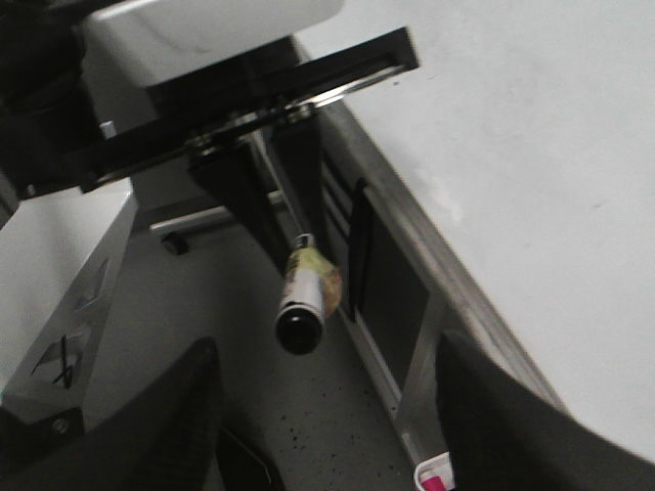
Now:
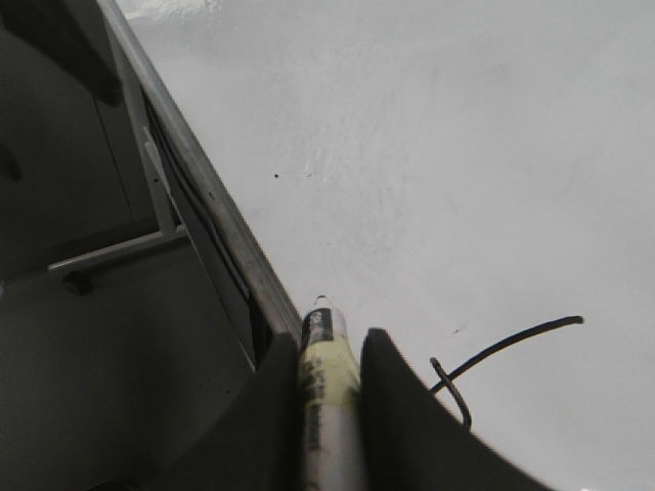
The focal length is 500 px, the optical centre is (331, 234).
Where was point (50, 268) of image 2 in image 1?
[152, 228]
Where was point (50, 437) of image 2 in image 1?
[152, 380]
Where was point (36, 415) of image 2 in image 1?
[140, 361]
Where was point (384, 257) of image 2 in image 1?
[513, 145]
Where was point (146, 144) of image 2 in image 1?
hidden
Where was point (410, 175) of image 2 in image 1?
[543, 63]
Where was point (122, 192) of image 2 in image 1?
hidden
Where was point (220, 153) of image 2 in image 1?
hidden
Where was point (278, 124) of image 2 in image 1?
hidden
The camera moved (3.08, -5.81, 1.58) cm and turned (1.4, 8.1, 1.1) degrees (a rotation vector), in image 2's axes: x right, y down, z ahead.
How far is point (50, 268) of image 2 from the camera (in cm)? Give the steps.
Match in image 1: (152, 228)
Lens distortion: small
Corrected for the turn = (152, 228) rotated by (-1.4, -8.1, -1.1) degrees = (67, 245)
Disparity in y = 245 − 268 = -23 px
Pixels from centre = 245 − 234 = 11 px
Depth = (focal length × move down − pixels from centre × move ahead) ÷ disparity = (500 × (-5.81) − 11 × 1.58) ÷ (-23) = (-2905 − 17.38) ÷ (-23) = -2922.38 ÷ (-23) = 127.1 cm
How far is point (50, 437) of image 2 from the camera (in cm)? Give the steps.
Match in image 1: (152, 380)
Lens distortion: small
Corrected for the turn = (152, 380) rotated by (-1.4, -8.1, -1.1) degrees = (69, 408)
Disparity in y = 408 − 437 = -29 px
Pixels from centre = 408 − 234 = 174 px
Depth = (focal length × move down − pixels from centre × move ahead) ÷ disparity = (500 × (-5.81) − 174 × 1.58) ÷ (-29) = (-2905 − 274.92) ÷ (-29) = -3179.92 ÷ (-29) = 109.7 cm
